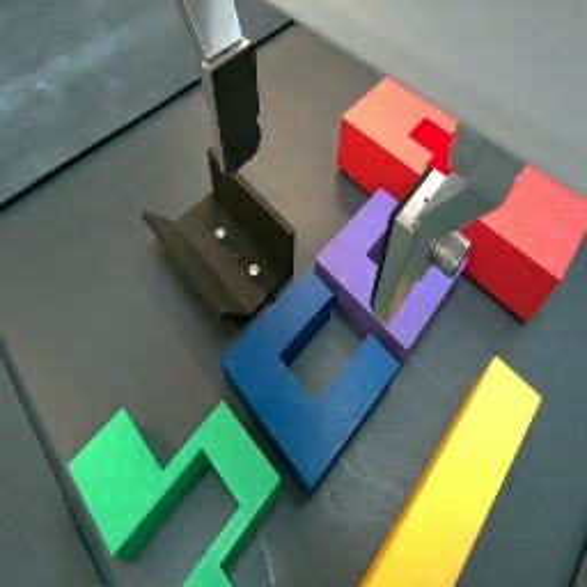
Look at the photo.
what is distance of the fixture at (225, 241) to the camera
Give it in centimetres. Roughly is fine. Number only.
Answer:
36
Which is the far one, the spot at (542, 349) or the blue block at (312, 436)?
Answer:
spot at (542, 349)
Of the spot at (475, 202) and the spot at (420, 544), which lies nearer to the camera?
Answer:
spot at (475, 202)
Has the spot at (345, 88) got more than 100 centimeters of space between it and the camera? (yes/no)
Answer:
No.
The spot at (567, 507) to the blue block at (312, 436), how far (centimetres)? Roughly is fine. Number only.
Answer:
19
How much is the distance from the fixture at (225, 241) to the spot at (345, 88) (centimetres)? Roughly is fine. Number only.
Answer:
26
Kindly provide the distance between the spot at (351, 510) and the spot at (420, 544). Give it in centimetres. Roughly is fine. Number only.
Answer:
5
